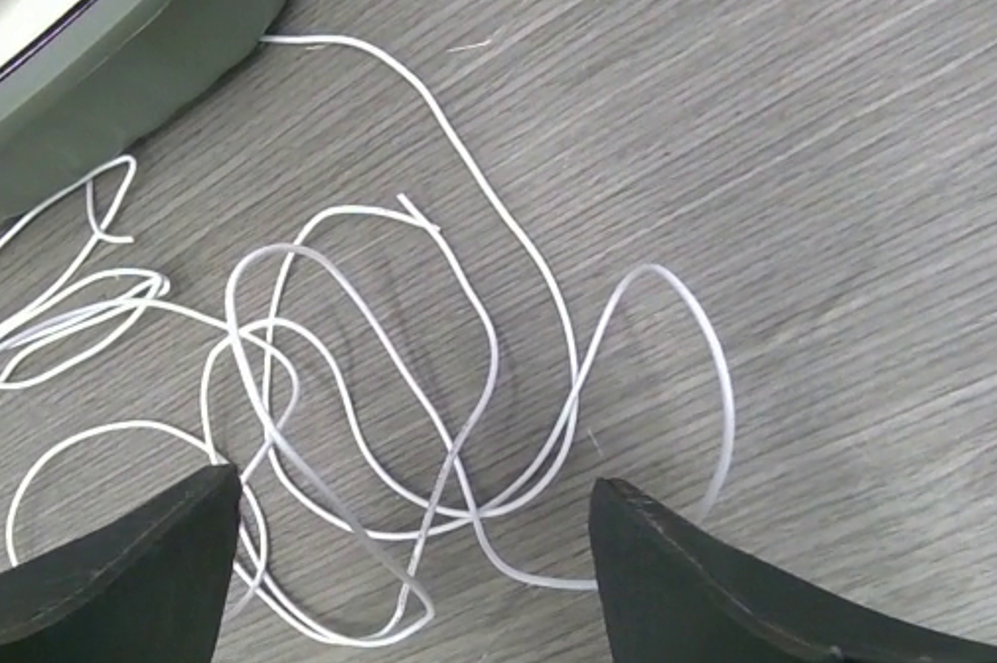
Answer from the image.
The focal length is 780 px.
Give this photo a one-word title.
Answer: Tangle
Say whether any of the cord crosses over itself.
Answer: Yes, the cord crosses over itself in several places.
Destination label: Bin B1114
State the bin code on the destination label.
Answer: Bin B1114
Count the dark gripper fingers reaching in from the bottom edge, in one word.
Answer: Two
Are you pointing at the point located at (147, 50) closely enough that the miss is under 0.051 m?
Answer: No.
